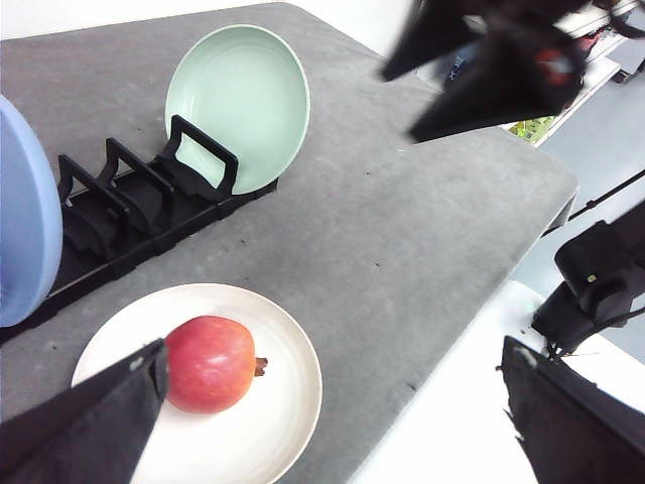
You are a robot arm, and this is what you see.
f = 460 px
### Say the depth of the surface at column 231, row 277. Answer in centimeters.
50 centimeters.

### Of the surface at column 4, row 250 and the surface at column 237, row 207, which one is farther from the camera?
The surface at column 237, row 207.

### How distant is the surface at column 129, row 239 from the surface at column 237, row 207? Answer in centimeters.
14 centimeters.

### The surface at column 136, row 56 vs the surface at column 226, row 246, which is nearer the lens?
The surface at column 226, row 246.

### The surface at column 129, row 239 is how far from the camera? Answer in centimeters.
47 centimeters.

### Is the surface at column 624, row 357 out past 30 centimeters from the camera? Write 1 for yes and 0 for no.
1

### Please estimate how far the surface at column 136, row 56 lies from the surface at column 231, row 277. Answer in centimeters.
48 centimeters.

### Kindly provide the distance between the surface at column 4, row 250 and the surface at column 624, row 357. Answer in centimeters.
68 centimeters.

